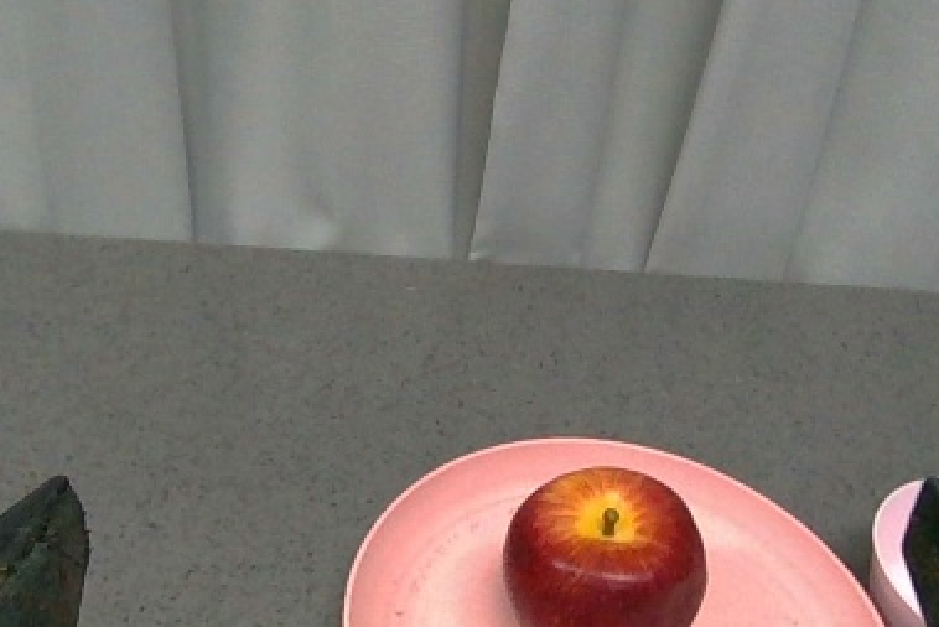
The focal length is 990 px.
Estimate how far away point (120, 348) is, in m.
0.60
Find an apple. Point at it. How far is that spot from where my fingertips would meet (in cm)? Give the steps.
Where the fingertips would meet: pixel (495, 509), depth ≈ 10.2 cm
Apple: pixel (603, 556), depth ≈ 37.5 cm
Forward = object depth - fingertip depth = 37.5 - 10.2 = 27.3 cm
Right of the fingertips ≈ 6.9 cm
Down from the fingertips ≈ 6.8 cm
Total distance = sqrt(forward^2 + right^2 + down^2) = sqrt(27.3^2 + 6.9^2 + 6.8^2) = 29.0 cm
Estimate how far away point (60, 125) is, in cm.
67.3
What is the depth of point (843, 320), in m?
0.67
